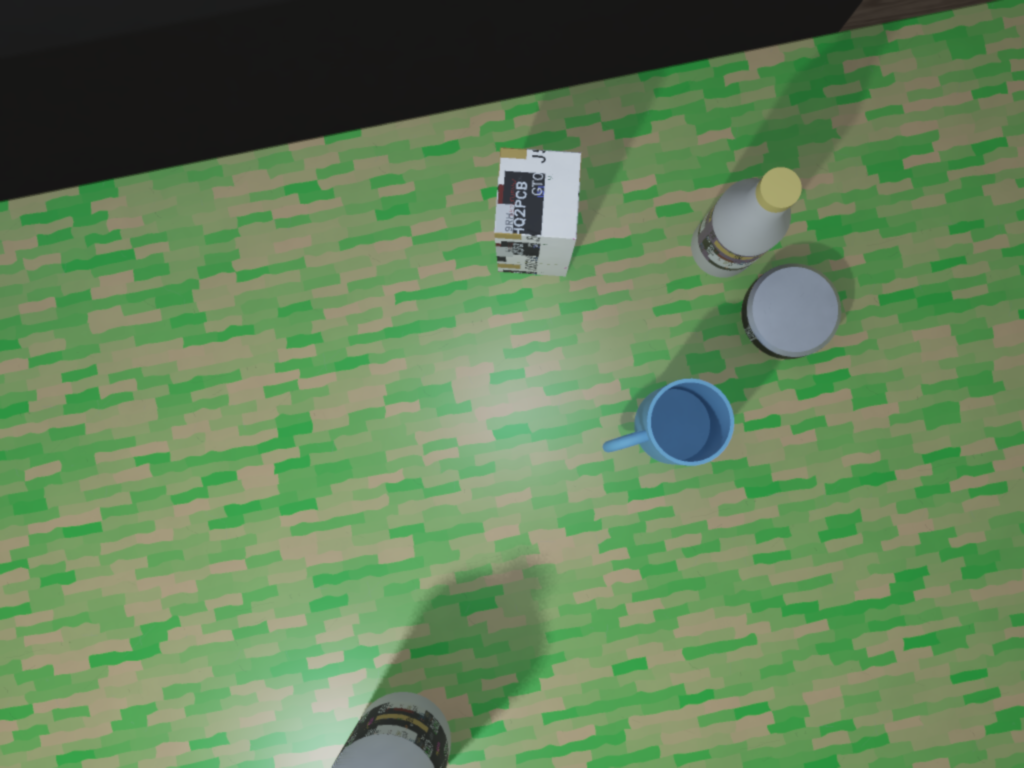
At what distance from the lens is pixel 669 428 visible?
104.0cm

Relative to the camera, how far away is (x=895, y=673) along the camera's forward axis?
40.53 inches

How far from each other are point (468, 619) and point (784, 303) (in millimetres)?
405

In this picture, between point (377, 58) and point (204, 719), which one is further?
point (377, 58)

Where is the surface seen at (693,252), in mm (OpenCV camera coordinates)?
(168, -122, 1046)

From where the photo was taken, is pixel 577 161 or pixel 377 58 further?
pixel 377 58

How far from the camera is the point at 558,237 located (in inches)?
34.19

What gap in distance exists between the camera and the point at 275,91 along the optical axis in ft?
5.452

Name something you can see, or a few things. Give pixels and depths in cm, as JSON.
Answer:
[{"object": "can", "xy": [791, 311], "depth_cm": 101.5}, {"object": "box", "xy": [536, 210], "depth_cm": 86.9}]

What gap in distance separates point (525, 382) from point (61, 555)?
456 millimetres

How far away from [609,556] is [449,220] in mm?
345

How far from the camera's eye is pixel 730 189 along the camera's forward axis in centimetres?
91.2

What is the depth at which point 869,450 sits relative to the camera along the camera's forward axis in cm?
104.2

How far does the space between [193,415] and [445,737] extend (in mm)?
371

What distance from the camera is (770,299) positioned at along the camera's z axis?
101.6 cm

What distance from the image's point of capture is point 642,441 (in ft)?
3.135

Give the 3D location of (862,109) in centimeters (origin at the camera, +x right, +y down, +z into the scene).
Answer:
(32.9, -25.8, 106.2)

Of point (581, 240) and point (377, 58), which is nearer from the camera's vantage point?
point (581, 240)
